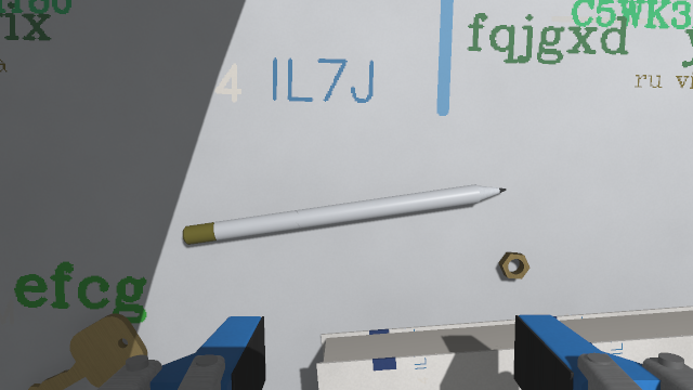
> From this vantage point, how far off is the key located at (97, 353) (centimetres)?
roughly 18.7 centimetres
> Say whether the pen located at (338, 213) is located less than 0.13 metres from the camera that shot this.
nope
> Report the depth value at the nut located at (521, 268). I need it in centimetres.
roughly 18.4 centimetres
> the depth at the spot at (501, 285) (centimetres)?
roughly 18.8 centimetres
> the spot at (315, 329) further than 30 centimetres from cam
nope
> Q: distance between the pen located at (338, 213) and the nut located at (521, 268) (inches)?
roughly 3.0 inches
